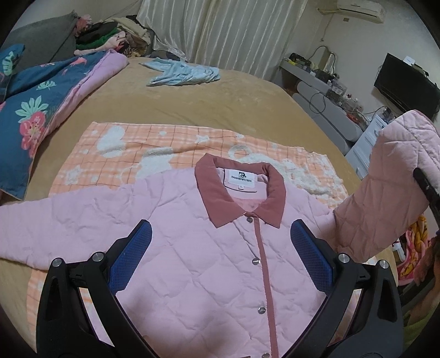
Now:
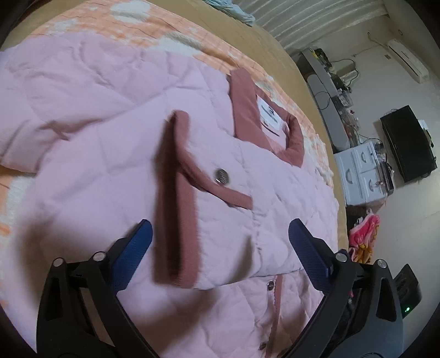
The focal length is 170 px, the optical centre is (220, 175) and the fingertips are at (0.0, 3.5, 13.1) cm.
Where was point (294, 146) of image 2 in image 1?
[271, 194]
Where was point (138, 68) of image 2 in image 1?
[132, 204]
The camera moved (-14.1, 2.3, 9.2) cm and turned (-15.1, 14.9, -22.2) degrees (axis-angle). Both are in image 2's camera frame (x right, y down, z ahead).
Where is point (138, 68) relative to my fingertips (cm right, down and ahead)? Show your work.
Match in image 1: (132, 204)
Lens distortion: large, but it mostly cancels out here
Corrected for the turn = (132, 204) rotated by (15.1, -14.9, 22.2) degrees = (68, 108)
Shift in x = 68 - 138 = -70 px
Pixels from centre = 68 - 220 = -152 px
Depth = (focal length * move right - pixels from centre * move ahead) / shift = (170 * (-14.1) - (-152) * 9.2) / (-70) = (-2397 - (-1398.4)) / (-70) = -998.6 / (-70) = 14.3 cm
Right of the camera ~ -9.0 cm
Down from the camera ~ -11.8 cm
Offset = (right, down, depth) - fingertips = (-9.0, -11.8, 14.3) - (0.0, 3.5, 13.1) = (-9.0, -15.3, 1.2) cm
Would the fingertips close on that exact spot? no
